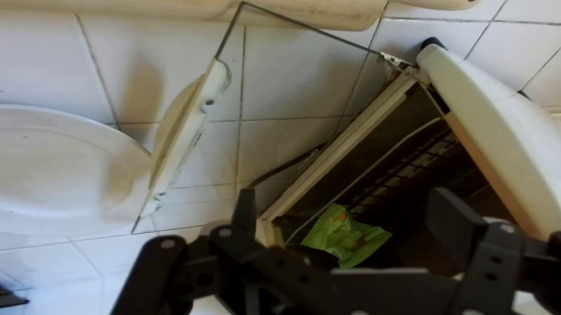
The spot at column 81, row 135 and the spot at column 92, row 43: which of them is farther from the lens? the spot at column 81, row 135
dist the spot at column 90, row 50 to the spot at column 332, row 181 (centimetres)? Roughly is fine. 29 cm
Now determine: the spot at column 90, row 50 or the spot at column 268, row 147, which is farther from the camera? the spot at column 268, row 147
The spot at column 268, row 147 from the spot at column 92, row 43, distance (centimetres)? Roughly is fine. 20 cm
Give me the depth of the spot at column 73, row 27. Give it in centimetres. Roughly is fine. 22 cm
